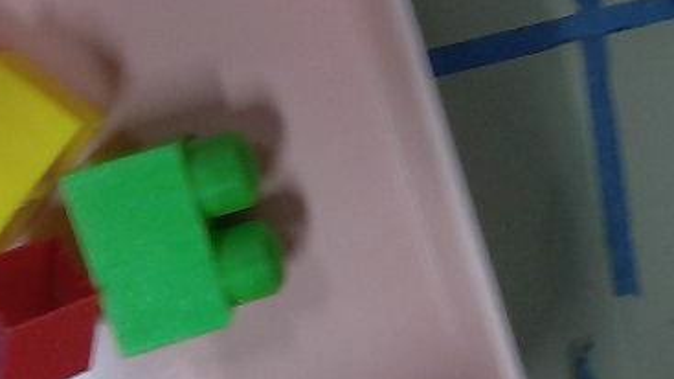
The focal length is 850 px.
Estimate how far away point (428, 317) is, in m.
0.320
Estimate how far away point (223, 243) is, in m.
0.281
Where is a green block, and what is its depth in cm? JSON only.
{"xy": [171, 271], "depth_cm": 27.4}
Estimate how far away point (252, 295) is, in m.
0.285
